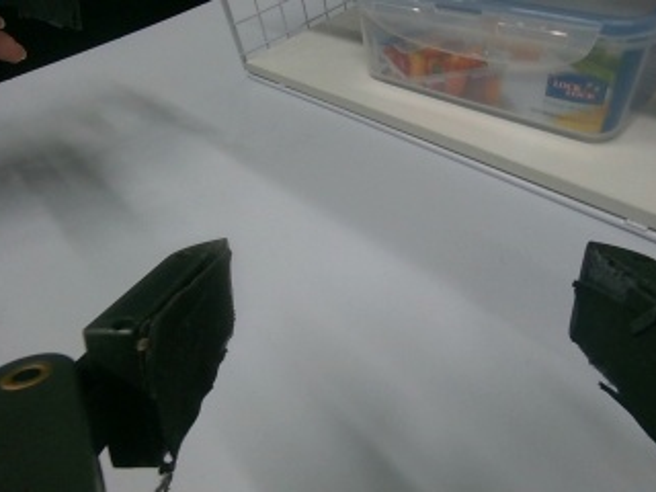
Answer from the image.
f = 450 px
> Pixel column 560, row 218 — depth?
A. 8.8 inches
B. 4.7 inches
A
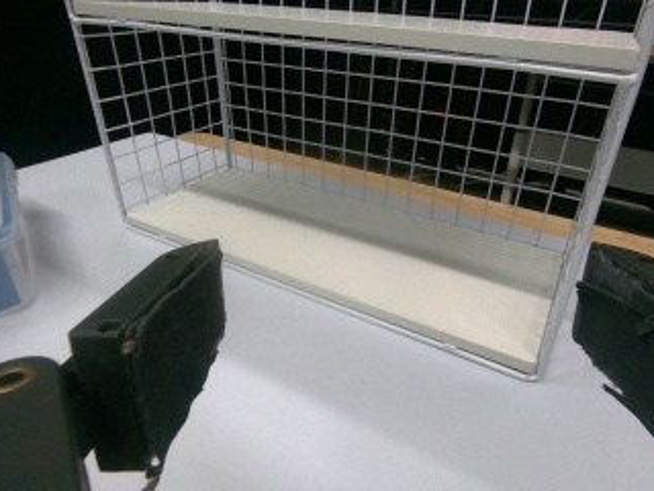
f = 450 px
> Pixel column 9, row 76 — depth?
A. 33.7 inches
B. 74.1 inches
A
